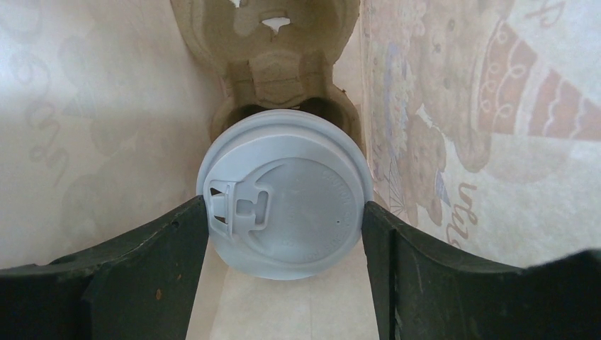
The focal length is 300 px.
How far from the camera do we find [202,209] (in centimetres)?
13.4

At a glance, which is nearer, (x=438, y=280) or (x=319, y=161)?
(x=438, y=280)

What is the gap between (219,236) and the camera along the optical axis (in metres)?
0.14

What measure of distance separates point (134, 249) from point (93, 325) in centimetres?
2.2

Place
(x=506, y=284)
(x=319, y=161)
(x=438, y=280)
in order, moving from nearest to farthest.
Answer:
(x=506, y=284) < (x=438, y=280) < (x=319, y=161)

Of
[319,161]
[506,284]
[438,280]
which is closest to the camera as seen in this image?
[506,284]

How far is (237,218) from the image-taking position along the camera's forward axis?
13.3 cm

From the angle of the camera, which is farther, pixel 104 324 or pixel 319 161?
pixel 319 161

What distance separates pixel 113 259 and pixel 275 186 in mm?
69

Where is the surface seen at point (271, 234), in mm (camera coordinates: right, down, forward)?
(-12, 30, 140)

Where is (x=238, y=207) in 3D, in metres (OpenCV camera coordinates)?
(-0.026, 0.017, 0.134)

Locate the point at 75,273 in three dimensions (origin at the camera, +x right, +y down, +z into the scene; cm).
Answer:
(-4.5, 2.1, 6.0)

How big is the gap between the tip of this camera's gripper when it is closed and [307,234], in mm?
19

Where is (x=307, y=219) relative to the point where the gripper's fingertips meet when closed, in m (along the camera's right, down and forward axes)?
(0.010, 0.005, -0.012)

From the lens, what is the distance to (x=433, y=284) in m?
0.07

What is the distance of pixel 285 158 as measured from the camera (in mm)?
128

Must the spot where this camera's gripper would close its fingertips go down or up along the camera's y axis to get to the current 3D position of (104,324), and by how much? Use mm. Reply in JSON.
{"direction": "down", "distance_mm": 18}

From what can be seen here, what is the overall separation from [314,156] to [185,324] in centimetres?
8.3

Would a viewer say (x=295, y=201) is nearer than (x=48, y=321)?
No

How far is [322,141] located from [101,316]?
3.61 inches

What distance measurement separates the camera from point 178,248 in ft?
0.36

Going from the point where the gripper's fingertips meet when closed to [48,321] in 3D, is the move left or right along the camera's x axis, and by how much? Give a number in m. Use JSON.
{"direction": "left", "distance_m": 0.040}

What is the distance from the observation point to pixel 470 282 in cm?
5.4

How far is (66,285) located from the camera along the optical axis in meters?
0.06

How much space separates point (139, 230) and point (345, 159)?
0.08 m

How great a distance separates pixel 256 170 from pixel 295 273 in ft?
0.18

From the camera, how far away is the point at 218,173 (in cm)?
12.9
